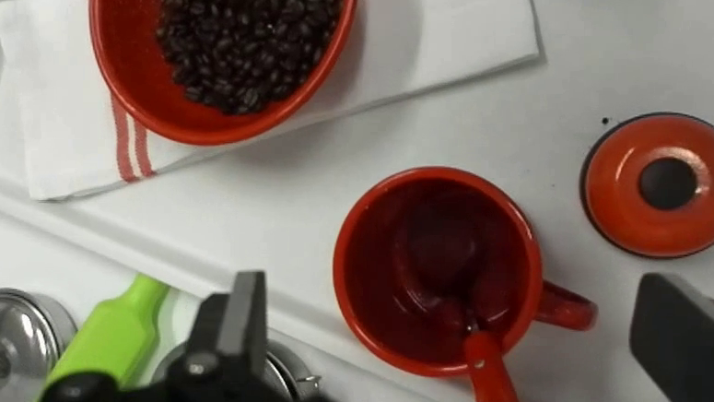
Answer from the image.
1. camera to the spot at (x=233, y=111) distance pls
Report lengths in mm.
about 390 mm
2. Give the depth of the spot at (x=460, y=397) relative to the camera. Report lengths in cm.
about 34.5 cm
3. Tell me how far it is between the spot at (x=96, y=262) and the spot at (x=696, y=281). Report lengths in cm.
about 35.6 cm
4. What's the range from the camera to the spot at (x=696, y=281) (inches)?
about 13.0 in
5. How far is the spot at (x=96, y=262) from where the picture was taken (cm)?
about 44.6 cm
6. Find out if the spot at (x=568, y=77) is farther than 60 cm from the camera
no
